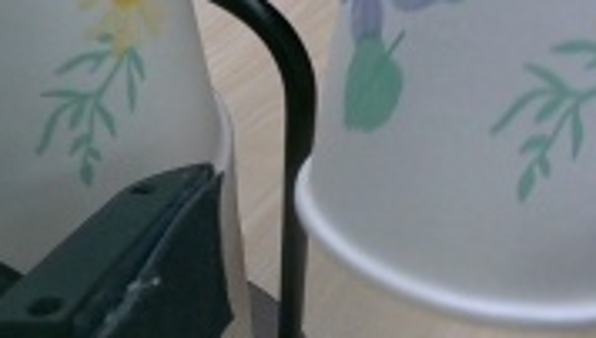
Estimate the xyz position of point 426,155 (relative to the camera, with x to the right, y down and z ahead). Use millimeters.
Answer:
(17, -2, 95)

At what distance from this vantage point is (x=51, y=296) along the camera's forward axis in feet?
0.222

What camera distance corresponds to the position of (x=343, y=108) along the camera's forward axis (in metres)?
0.105

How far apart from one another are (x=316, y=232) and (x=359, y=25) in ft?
0.107

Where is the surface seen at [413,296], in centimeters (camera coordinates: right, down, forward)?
(1.6, 1.8, 10.0)

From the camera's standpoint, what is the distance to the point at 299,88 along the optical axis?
15.0 centimetres

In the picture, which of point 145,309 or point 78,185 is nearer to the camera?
point 145,309

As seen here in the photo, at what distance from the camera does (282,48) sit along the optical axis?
0.482 ft

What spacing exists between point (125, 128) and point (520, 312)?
6.3cm

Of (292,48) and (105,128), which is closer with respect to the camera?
(105,128)

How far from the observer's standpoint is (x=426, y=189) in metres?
0.096

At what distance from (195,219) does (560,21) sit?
48mm

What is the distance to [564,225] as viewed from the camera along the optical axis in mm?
91

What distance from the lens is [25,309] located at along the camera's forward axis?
66 millimetres

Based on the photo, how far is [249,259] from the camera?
0.884ft

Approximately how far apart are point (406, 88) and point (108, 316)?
0.046 metres

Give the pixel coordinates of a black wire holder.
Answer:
(299, 115)

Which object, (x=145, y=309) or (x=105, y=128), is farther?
(x=105, y=128)
